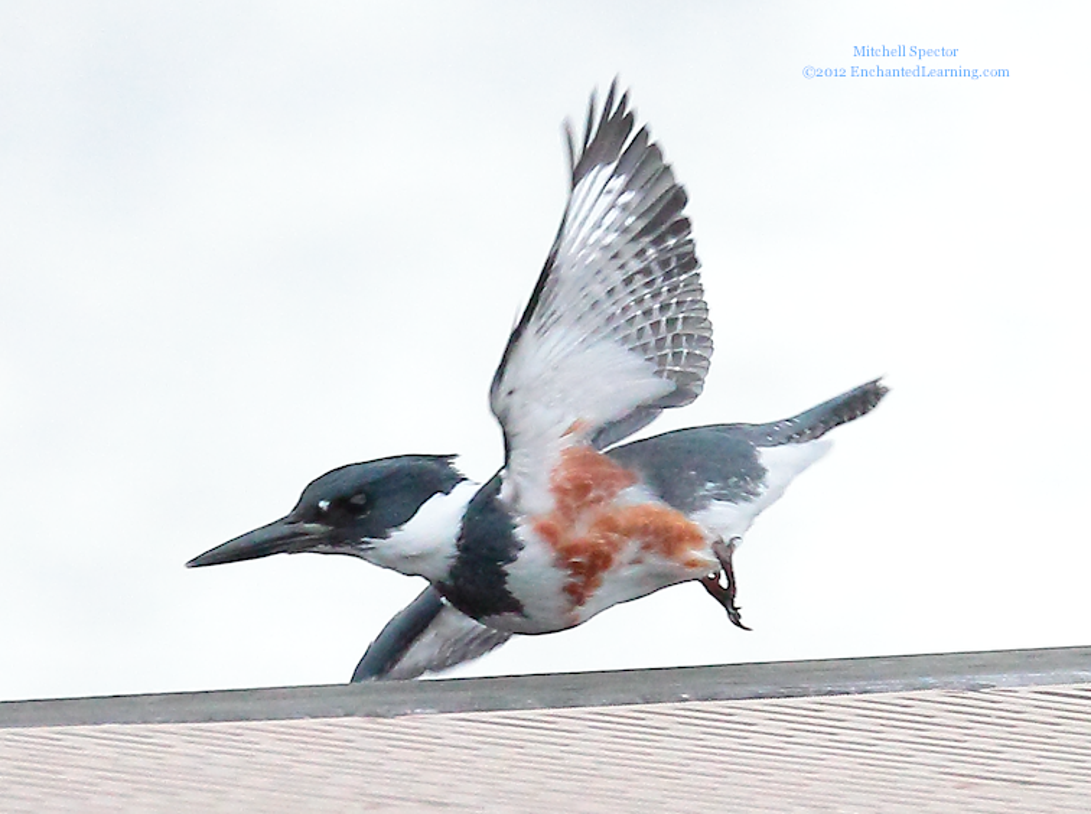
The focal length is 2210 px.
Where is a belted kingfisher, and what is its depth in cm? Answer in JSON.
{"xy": [569, 443], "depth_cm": 96.9}
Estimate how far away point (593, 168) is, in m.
0.968
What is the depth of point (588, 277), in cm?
96.6
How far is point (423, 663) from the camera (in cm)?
104.6
